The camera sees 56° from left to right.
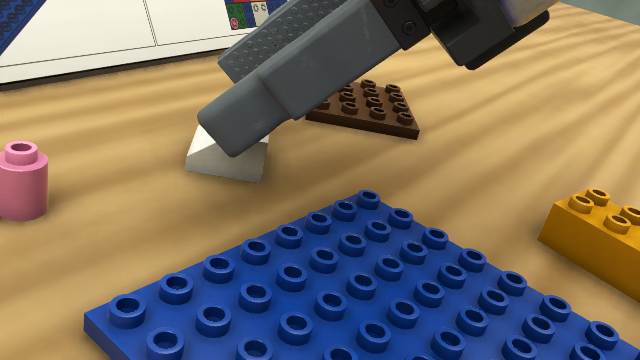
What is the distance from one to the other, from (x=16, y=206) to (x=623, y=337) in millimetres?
210

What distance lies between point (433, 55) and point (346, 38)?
0.338 metres

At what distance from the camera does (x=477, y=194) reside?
28.7 centimetres

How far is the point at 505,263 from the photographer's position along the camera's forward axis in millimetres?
236

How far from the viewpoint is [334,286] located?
0.189 metres

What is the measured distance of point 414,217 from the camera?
0.832 feet

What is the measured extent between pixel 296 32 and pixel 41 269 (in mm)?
148

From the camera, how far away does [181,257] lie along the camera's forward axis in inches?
7.71

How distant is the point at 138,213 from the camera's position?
0.698 feet

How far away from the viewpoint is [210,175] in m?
0.248

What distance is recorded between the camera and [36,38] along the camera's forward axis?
0.936 feet

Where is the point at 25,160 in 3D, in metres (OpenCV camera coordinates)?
(-0.093, -0.006, 0.188)

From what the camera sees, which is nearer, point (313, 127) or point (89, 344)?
point (89, 344)

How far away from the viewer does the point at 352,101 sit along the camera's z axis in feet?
1.117

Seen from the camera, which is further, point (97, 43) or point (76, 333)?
point (97, 43)

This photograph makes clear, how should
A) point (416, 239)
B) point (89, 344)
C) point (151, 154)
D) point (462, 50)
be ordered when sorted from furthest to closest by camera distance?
1. point (151, 154)
2. point (416, 239)
3. point (462, 50)
4. point (89, 344)

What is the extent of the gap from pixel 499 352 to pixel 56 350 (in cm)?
12.4

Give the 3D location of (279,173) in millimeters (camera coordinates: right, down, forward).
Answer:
(-18, -3, 263)

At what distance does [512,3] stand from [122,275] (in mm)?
144

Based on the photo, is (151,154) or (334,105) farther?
(334,105)

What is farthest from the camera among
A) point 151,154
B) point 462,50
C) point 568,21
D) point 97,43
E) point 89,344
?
point 568,21

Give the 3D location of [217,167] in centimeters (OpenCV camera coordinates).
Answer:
(-4.2, -0.5, 24.7)

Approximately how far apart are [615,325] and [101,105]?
0.239 meters
